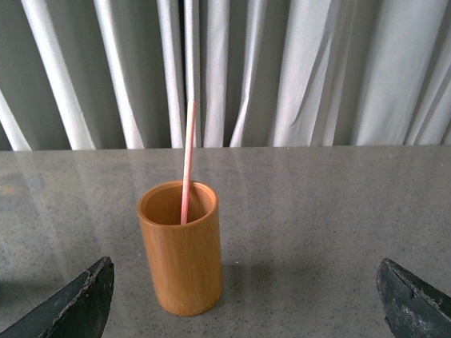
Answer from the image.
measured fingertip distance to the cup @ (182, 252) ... 207 millimeters
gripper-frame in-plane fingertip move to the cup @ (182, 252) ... left: 43 millimeters; down: 128 millimeters
